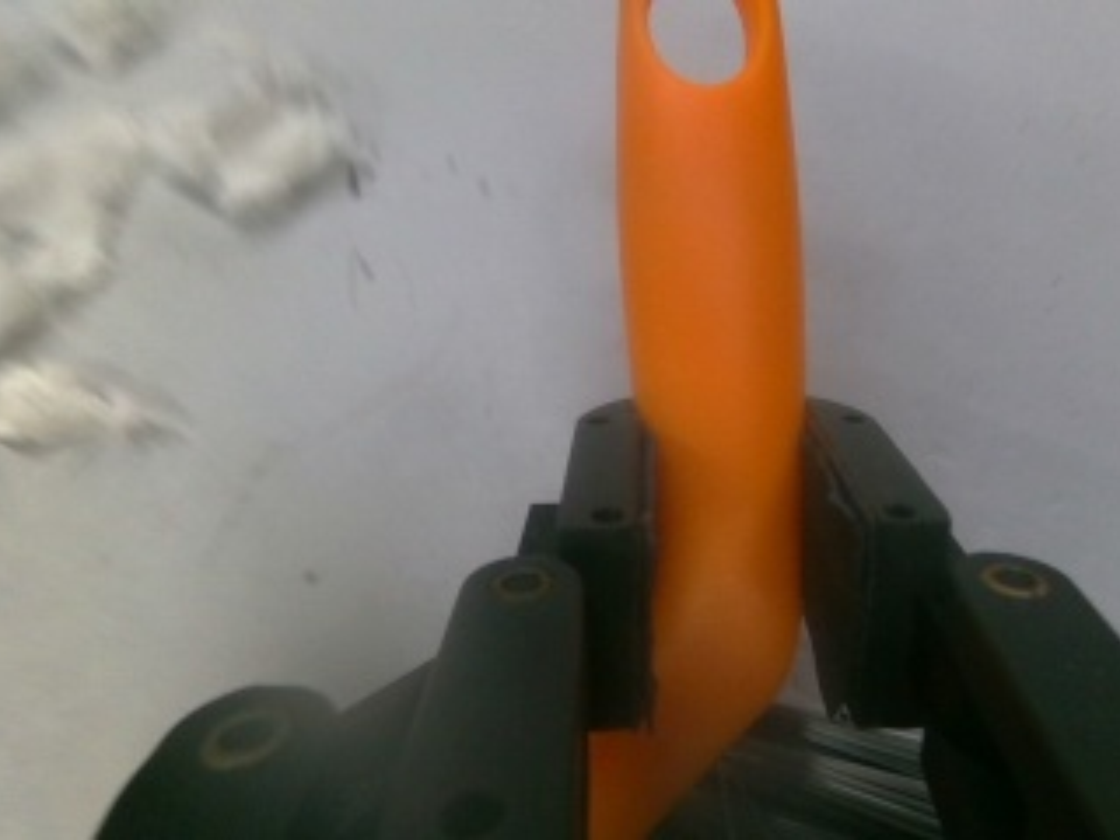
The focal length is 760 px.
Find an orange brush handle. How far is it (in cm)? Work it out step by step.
Position in the image: (712, 299)
Endpoints: (691, 782), (718, 86)
Span in pixels = √((718 − 691)² + (782 − 86)²) = 697 px
Actual span ≈ 8.1 cm
Depth = focal length × actual span / span in pixels = 760 × 8.1 / 697 = 8.8 cm
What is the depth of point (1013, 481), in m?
0.131
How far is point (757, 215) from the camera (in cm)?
8.8
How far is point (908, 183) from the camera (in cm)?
15.5
